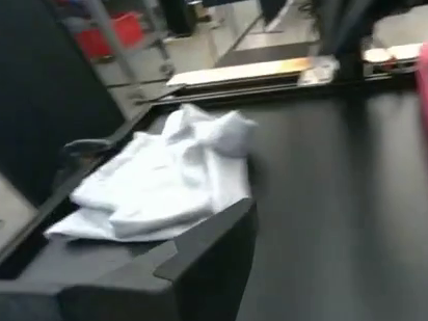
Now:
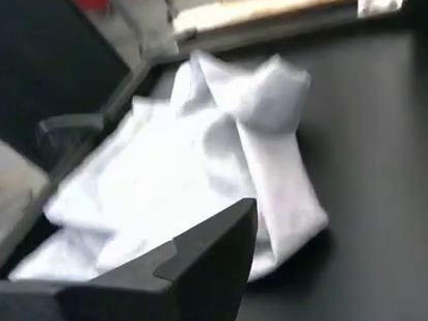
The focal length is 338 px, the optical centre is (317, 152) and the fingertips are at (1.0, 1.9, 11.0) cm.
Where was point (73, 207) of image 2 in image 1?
[89, 195]
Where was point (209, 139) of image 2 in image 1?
[186, 157]
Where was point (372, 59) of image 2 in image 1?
[304, 115]
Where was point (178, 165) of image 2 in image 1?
[163, 173]
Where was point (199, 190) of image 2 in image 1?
[176, 186]
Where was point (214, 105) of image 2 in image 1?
[192, 137]
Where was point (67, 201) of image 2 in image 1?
[85, 191]
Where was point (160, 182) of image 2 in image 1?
[151, 182]
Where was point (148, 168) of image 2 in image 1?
[143, 174]
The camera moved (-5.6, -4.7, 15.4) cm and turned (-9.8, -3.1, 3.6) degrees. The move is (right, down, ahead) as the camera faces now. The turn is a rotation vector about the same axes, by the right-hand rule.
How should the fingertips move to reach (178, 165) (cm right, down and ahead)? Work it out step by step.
Match in image 1: (163, 173)
Lens distortion: small
Corrected for the turn = (163, 173) rotated by (9.8, 3.1, -3.6) degrees = (184, 124)
Shift in y = 124 - 165 = -41 px
Pixels from centre = 124 - 152 = -28 px
Depth = (focal length * move down - pixels from centre * move ahead) / shift = (338 * (-4.7) - (-28) * 15.4) / (-41) = (-1588.6 - (-431.2)) / (-41) = -1157.4 / (-41) = 28.2 cm
Right of the camera: about -11.8 cm
Down from the camera: about 1.1 cm
From the fingertips = (right, down, depth) - fingertips = (-11.8, 1.1, 28.2) - (1.0, 1.9, 11.0) = (-12.8, -0.8, 17.2) cm
Between the fingers? no
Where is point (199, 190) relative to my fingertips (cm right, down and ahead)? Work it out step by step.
Match in image 1: (176, 186)
Lens distortion: small
Corrected for the turn = (176, 186) rotated by (9.8, 3.1, -3.6) degrees = (198, 136)
Shift in y = 136 - 190 = -54 px
Pixels from centre = 136 - 152 = -16 px
Depth = (focal length * move down - pixels from centre * move ahead) / shift = (338 * (-4.7) - (-16) * 15.4) / (-54) = (-1588.6 - (-246.4)) / (-54) = -1342.2 / (-54) = 24.9 cm
Right of the camera = (x - centre x) * depth / focal length = (199 - 317) * 24.9 / 338 = -8.7 cm
Down from the camera = (y - centre y) * depth / focal length = (190 - 152) * 24.9 / 338 = 2.8 cm
From the fingertips = (right, down, depth) - fingertips = (-8.7, 2.8, 24.9) - (1.0, 1.9, 11.0) = (-9.7, 0.9, 13.9) cm
Between the fingers? no
